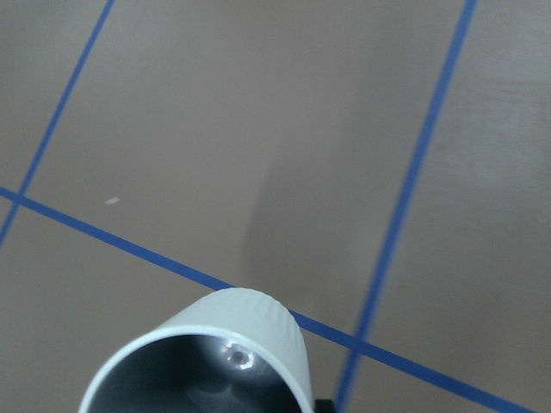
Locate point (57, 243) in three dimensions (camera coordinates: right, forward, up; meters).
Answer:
(-0.228, 0.413, -0.040)

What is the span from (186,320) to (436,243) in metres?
0.238

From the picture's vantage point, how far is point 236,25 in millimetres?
420

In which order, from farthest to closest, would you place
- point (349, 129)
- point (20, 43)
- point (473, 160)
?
point (20, 43), point (349, 129), point (473, 160)

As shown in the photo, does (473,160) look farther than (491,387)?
Yes

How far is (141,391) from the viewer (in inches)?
6.52

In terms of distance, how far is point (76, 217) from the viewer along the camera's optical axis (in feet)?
1.361

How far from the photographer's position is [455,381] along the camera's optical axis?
293 mm

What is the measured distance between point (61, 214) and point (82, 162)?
0.196 feet

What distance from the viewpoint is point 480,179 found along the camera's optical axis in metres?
0.323

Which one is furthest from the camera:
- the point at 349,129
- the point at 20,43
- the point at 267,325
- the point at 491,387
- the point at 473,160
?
the point at 20,43

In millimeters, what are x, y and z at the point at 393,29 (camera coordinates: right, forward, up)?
(110, 373, 165)

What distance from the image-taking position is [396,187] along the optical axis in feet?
1.110

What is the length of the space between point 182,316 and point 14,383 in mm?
349

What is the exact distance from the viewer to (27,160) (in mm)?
450

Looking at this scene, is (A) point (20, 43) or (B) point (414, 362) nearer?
(B) point (414, 362)

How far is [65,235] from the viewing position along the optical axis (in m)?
0.413

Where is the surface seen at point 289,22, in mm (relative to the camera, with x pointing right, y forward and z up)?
(13, 404, 185)

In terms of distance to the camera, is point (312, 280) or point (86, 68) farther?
point (86, 68)

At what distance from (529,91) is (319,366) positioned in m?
0.284

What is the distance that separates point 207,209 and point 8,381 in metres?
0.262

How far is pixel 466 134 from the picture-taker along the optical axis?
334 millimetres

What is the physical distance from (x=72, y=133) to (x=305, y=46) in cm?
27.1
